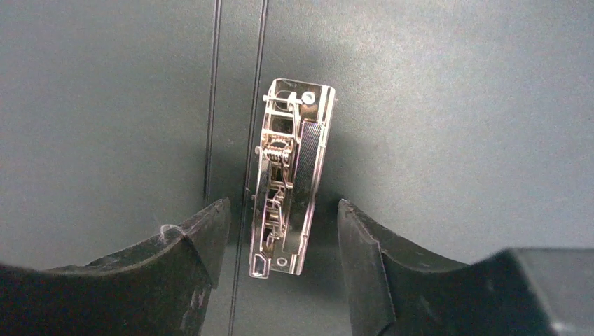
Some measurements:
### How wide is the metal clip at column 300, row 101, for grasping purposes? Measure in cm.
I'd put it at 2.9cm.

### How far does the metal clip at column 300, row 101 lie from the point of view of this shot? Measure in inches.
It's roughly 5.3in from the lens.

